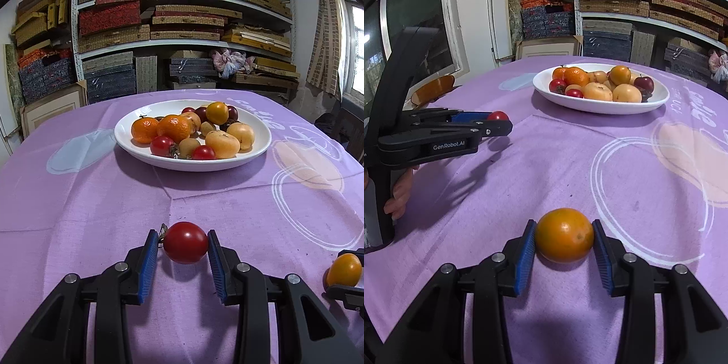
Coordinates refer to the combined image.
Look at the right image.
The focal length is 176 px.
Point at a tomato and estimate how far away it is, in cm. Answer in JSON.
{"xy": [497, 115], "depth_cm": 18.2}
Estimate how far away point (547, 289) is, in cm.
10.6
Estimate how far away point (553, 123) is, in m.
0.235
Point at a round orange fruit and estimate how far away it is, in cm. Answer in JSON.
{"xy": [564, 236], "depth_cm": 10.1}
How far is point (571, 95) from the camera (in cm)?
23.6
